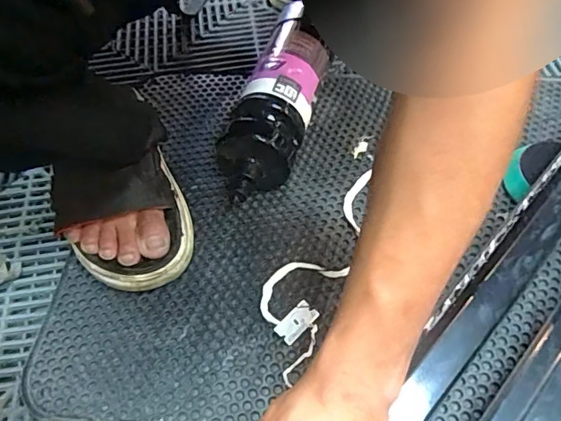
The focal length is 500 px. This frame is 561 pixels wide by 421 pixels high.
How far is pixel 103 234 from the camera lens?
482mm

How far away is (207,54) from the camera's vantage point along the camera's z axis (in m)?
0.696

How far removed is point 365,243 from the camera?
0.948ft

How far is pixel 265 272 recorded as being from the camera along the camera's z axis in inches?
19.12

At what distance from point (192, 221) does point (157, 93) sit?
20.5cm

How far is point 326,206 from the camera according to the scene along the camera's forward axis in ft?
1.722

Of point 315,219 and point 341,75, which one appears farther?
point 341,75

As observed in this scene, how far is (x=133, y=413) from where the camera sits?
0.415 m

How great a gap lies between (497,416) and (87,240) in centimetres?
39.1

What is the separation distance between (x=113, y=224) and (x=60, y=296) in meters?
0.087

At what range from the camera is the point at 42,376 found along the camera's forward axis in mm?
437

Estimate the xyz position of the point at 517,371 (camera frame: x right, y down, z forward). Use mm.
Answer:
(198, 134, 414)

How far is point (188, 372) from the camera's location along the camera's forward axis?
433 millimetres

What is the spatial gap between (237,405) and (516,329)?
25.0 centimetres

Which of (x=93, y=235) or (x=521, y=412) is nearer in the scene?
(x=521, y=412)

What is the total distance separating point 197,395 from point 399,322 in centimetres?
21.7

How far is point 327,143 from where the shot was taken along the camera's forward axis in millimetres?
574

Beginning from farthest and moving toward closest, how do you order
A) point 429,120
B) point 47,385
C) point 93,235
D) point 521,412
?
1. point 93,235
2. point 47,385
3. point 521,412
4. point 429,120

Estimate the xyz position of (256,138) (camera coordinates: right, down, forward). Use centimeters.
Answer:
(-2.3, -7.0, 48.9)

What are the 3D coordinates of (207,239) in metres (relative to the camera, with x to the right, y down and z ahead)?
(-0.074, 0.030, 0.509)

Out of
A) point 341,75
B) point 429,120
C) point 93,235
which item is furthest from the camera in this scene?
point 341,75

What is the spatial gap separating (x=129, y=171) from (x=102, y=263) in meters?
0.092

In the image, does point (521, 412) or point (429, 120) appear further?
point (521, 412)
